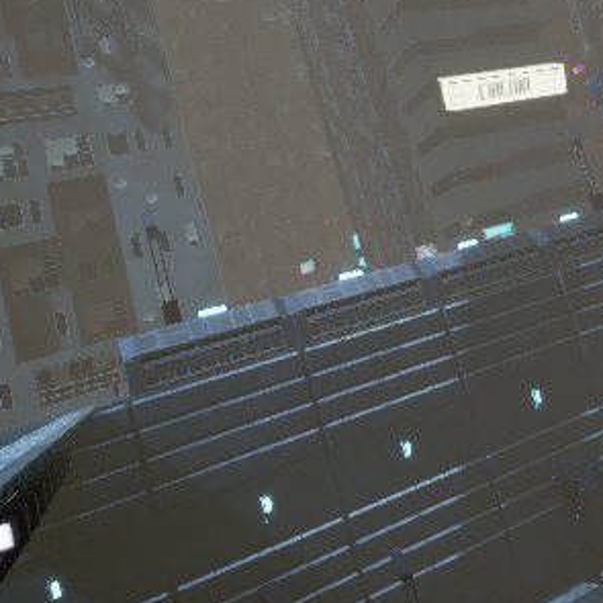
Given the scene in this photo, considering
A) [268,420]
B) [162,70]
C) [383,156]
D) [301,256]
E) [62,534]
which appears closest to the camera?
[62,534]

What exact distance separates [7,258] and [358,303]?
21513mm

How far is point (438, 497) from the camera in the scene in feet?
82.9

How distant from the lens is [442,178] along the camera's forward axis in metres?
41.9

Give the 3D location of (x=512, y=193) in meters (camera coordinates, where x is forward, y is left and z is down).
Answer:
(41.05, -13.94, -7.21)

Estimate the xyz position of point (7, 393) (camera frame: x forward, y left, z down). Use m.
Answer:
(35.71, 14.28, 4.20)

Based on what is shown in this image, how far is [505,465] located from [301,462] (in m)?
8.24

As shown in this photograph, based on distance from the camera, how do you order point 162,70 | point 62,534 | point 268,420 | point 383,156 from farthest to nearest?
point 383,156 > point 162,70 > point 268,420 > point 62,534

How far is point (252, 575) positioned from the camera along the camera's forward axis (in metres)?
23.5

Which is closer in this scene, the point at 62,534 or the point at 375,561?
the point at 62,534

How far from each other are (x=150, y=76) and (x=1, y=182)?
395 inches

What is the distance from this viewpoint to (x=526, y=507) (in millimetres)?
26103

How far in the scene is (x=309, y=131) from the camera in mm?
67526

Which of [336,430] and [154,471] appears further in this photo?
[336,430]

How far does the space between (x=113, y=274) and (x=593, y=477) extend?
2952cm

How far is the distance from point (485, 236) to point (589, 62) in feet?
88.1

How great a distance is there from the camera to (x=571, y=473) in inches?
994

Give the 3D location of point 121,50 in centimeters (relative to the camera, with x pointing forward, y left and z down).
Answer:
(3863, 1042, -1500)

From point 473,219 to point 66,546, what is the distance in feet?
96.9

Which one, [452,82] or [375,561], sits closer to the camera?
[375,561]

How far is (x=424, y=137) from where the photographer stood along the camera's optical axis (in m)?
42.2

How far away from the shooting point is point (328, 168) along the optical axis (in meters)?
67.8

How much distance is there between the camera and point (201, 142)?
6476 cm
